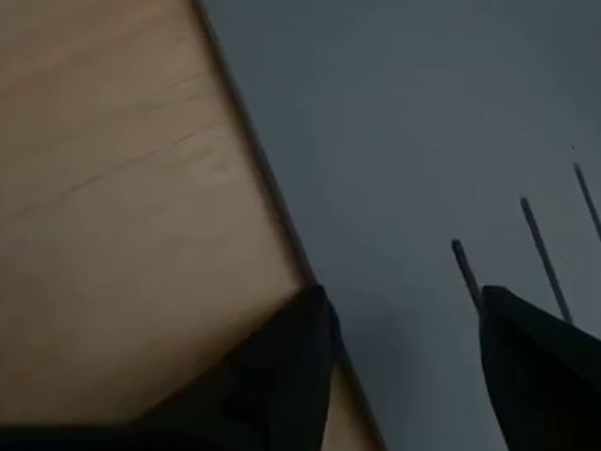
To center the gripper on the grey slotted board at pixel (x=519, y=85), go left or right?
Right.
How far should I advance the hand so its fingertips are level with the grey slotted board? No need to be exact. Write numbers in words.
Six centimetres.
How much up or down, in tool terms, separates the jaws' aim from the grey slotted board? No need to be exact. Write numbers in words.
Up by four centimetres.
